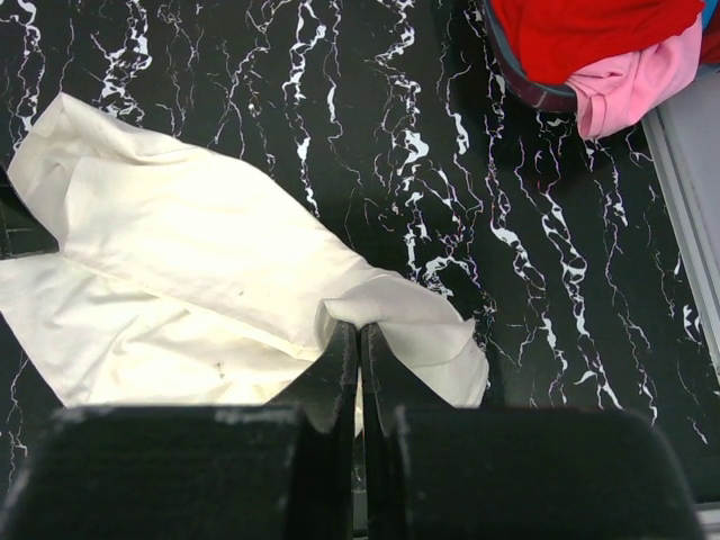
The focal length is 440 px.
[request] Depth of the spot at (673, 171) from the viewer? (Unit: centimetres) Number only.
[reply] 48.5
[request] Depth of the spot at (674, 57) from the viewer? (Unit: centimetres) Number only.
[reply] 39.4
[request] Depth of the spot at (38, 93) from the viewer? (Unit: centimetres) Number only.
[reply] 51.7
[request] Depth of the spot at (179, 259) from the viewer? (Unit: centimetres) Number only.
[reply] 45.9
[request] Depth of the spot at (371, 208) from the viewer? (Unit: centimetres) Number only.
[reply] 47.1
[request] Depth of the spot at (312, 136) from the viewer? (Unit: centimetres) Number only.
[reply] 49.6
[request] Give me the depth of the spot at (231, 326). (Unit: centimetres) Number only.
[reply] 44.0
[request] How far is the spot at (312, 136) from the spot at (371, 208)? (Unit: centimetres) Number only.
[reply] 11.1
